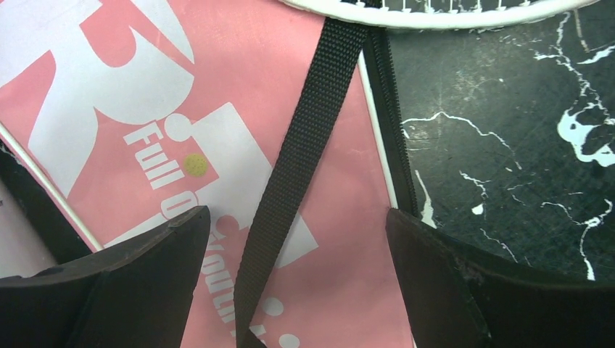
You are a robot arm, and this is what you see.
* **the pink bag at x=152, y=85 camera depth:** 6 inches
* **the black woven strap offset from the fingertips along pointing direction:** 2 inches
* **the pink bag lateral side vs the fingertips:** left
